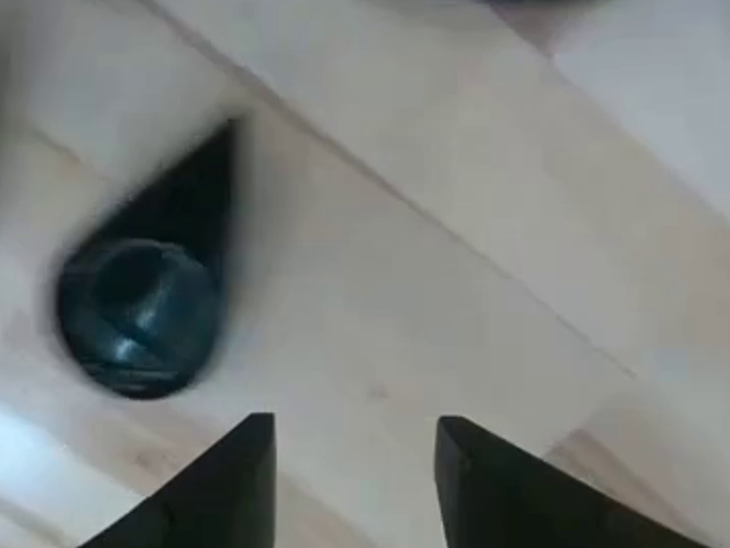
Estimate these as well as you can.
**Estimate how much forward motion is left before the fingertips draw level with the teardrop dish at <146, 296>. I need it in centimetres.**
7.8 centimetres

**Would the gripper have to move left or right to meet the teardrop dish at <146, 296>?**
left

